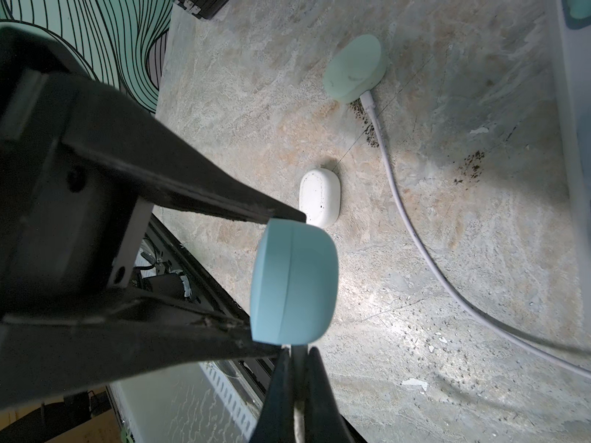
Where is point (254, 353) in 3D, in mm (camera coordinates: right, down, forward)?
(-15, 45, 92)

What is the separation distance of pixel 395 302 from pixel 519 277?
9.2 cm

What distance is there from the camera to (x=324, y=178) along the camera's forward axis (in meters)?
0.247

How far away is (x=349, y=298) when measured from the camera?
25.9 cm

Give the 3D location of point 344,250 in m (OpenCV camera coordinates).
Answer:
(0.052, 0.028, 0.263)

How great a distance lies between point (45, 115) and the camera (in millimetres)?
65

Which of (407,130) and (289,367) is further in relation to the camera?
(407,130)

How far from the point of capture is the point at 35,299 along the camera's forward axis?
0.070 m

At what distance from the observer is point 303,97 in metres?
0.292

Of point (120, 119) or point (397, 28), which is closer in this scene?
point (120, 119)

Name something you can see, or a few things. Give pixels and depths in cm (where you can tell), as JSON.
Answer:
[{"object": "green case", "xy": [355, 72], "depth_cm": 22.5}, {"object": "white case", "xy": [319, 197], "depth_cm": 24.7}, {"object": "charging cable", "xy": [424, 253]}]

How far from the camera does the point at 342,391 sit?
266mm

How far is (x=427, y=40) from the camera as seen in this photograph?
0.695 ft

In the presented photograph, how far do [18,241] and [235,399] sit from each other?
1.269 ft

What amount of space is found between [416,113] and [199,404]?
0.508 meters

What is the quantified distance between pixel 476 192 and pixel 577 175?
0.054 m

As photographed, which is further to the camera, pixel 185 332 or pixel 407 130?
pixel 407 130

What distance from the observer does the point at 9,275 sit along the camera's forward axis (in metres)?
0.061
